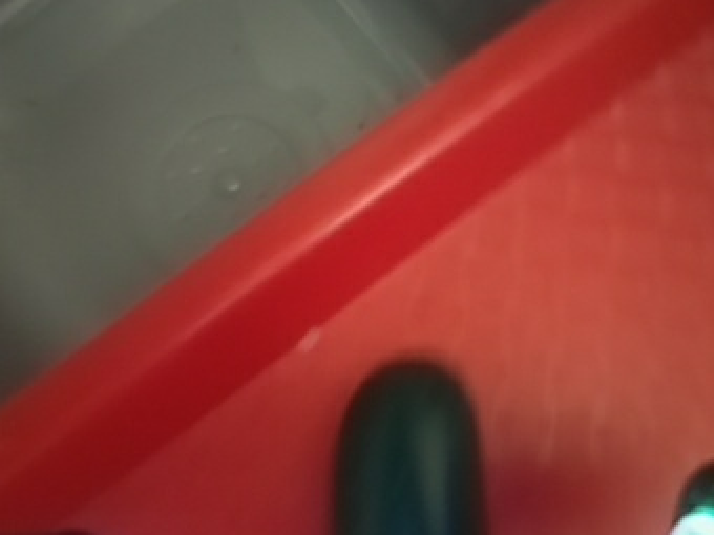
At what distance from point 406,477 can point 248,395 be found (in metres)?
0.029

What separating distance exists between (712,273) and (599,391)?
0.028 meters

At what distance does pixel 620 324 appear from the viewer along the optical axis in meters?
0.111

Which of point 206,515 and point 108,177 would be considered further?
point 108,177

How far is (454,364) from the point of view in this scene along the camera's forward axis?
0.112 m

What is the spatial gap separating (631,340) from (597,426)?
0.015 metres

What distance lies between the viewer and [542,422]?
109 mm

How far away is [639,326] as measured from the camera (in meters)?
0.111

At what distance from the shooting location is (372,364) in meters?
0.113

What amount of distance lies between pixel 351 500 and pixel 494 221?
0.052m

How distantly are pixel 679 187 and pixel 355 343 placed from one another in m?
0.061

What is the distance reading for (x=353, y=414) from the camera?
0.361 feet

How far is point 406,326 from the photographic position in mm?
115

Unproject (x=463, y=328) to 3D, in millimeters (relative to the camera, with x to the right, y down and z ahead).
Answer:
(17, 10, 114)

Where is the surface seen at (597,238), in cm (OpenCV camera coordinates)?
(4.0, -0.5, 11.5)

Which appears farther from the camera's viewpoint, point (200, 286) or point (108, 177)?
point (108, 177)

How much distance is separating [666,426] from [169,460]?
0.081 metres

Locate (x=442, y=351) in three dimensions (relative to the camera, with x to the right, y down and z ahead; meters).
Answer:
(0.014, 0.014, 0.113)

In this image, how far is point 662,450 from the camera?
0.346 ft

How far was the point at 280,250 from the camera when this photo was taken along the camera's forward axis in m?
0.104
